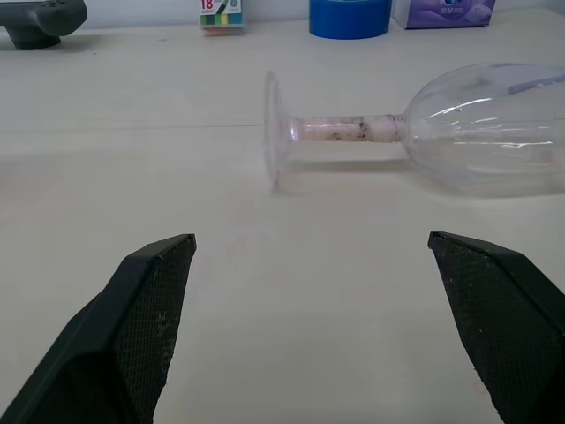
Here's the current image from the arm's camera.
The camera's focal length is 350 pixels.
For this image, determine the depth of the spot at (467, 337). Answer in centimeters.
About 8.2cm.
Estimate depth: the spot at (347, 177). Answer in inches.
About 8.6in.
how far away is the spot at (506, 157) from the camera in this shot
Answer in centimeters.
About 20.9cm.
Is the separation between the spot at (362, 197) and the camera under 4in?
No.
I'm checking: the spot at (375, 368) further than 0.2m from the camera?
No.
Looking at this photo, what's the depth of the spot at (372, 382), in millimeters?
About 103mm.
